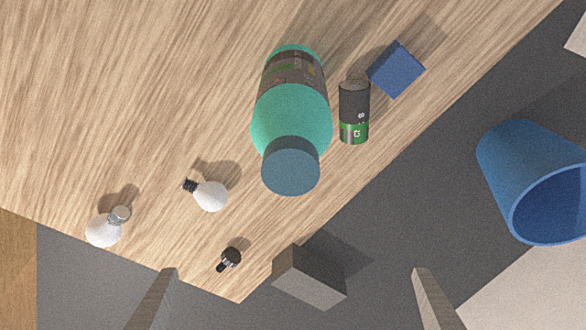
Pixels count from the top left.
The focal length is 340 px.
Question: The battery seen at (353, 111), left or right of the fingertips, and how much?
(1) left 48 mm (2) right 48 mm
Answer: (2)

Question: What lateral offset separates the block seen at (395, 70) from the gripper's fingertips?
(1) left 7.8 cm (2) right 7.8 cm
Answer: (2)

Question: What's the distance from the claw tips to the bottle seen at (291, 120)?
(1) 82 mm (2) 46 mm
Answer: (1)

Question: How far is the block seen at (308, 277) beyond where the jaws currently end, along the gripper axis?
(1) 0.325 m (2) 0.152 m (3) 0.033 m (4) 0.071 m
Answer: (2)

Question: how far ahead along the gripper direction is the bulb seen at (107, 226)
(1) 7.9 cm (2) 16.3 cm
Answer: (2)

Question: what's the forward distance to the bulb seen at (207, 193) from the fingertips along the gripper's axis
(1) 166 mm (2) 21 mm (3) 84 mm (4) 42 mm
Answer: (1)

